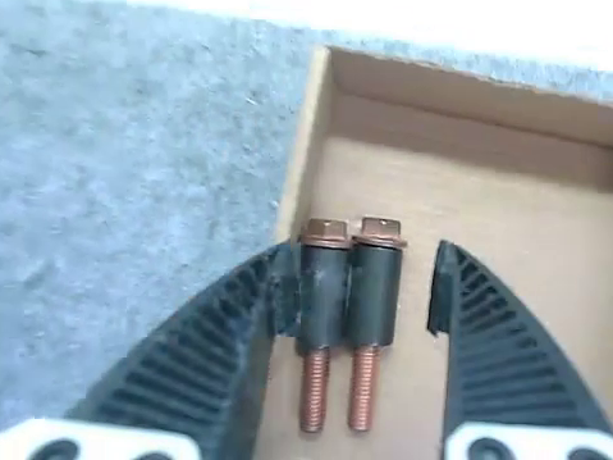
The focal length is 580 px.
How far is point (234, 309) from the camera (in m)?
0.105
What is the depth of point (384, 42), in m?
0.233
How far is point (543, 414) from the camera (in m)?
0.081
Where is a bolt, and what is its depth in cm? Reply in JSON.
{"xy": [378, 245], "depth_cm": 20.4}
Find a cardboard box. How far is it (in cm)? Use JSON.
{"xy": [603, 209], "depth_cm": 22.7}
